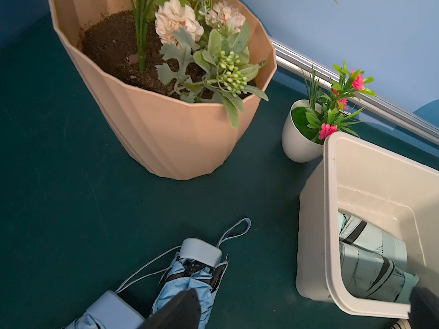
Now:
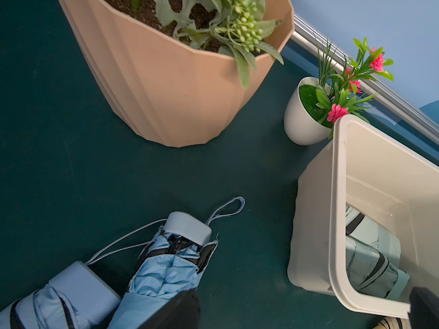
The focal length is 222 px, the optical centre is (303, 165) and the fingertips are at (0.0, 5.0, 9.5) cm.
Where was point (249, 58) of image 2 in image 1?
[237, 102]
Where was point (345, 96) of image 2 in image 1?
[332, 115]
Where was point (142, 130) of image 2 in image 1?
[155, 169]
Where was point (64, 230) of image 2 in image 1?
[96, 264]
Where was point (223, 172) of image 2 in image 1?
[230, 197]
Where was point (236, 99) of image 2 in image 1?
[232, 134]
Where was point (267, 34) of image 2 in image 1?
[252, 77]
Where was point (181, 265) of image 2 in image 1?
[196, 286]
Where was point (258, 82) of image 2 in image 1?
[249, 117]
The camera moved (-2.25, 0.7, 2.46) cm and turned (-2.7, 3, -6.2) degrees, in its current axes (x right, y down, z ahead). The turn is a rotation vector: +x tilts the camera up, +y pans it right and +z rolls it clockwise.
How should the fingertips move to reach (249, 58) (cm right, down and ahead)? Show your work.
Same point in image 1: (237, 102)
Lens distortion: small, but non-square pixels can throw off triangulation
Estimated depth ~ 16.7 cm
Right of the camera ~ -4.1 cm
Down from the camera ~ -7.5 cm
Offset = (right, down, depth) - fingertips = (-4.1, -7.5, 16.7) - (0.0, 5.0, 9.5) = (-4.1, -12.5, 7.2) cm
Would closing now pinch that exact spot? no
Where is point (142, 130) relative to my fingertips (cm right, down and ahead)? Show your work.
Same point in image 1: (155, 169)
Lens distortion: small, but non-square pixels can throw off triangulation
Estimated depth ~ 25.0 cm
Right of the camera ~ -18.1 cm
Down from the camera ~ -3.7 cm
Offset = (right, down, depth) - fingertips = (-18.1, -3.7, 25.0) - (0.0, 5.0, 9.5) = (-18.1, -8.7, 15.5) cm
Would closing now pinch that exact spot? no
